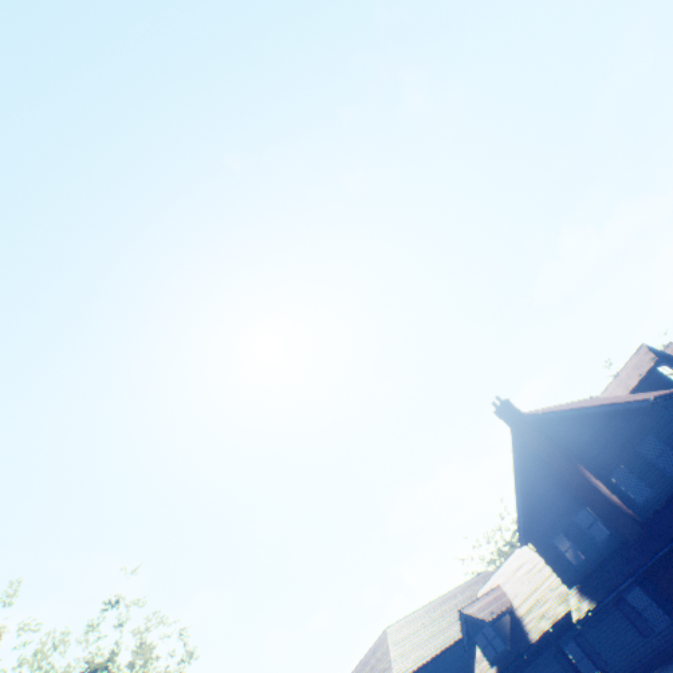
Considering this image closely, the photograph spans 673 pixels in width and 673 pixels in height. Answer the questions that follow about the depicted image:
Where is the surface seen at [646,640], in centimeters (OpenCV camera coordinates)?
(1393, 1356, 1910)

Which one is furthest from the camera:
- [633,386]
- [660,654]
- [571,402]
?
[571,402]

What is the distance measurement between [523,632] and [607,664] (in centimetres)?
474

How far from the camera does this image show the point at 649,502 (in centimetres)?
1887

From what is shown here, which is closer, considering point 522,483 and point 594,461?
point 594,461

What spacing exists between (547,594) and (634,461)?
9.91 meters

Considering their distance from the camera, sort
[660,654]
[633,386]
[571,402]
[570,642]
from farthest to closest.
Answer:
[571,402], [633,386], [570,642], [660,654]

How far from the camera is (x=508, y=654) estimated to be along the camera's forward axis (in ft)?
81.3

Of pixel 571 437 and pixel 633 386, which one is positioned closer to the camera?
pixel 571 437

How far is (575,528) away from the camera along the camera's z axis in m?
21.5

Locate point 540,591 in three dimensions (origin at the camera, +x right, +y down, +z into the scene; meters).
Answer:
(11.77, 14.59, 24.55)

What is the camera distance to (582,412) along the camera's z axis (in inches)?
815

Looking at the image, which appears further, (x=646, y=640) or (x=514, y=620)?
(x=514, y=620)

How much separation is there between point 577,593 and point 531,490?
497cm

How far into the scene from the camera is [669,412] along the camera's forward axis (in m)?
18.2

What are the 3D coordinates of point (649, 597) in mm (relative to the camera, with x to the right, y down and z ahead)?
(13982, 11587, 18950)

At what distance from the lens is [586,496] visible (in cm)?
2047

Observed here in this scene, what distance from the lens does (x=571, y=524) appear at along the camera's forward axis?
852 inches

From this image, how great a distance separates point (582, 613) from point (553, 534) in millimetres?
3494

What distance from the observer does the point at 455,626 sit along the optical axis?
38259 millimetres

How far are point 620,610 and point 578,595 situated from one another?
1.73 meters

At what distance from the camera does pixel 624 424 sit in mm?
19605

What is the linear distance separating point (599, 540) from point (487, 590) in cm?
1040
